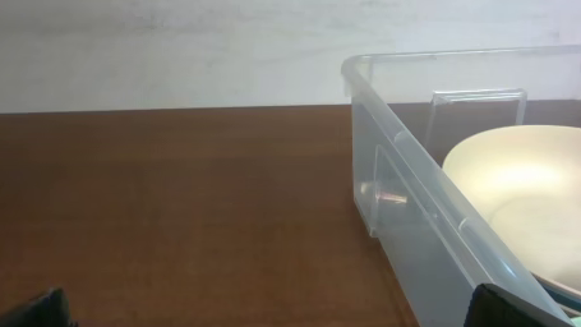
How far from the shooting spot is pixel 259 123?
0.58 meters

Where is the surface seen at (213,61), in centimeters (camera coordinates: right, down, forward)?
(-11.1, -14.6, 59.2)

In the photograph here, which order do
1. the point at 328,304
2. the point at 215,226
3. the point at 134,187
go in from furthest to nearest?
the point at 134,187
the point at 215,226
the point at 328,304

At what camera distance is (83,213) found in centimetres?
40.0

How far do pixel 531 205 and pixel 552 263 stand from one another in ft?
0.20

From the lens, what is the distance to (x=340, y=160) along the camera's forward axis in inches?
19.30

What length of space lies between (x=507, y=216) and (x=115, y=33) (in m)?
0.53

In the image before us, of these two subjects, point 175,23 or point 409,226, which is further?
point 175,23

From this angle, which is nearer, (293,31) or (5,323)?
(5,323)

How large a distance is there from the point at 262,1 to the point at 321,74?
5.18 inches

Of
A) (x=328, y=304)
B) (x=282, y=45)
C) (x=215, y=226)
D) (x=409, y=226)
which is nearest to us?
(x=409, y=226)

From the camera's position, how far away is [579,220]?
0.35 m

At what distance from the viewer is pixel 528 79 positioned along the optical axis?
39.7 centimetres

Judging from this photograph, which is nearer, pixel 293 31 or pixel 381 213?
pixel 381 213

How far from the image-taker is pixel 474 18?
58.0 cm

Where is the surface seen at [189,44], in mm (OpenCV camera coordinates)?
(-143, -169, 579)

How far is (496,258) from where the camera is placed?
16.0 cm

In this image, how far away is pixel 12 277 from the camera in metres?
0.33

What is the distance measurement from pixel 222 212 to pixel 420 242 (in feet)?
0.69

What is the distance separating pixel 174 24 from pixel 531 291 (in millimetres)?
541

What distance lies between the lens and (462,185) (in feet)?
1.09

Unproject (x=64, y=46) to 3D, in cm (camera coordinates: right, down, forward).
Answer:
(-32.0, -16.6, 57.1)

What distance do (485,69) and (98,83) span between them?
509 millimetres
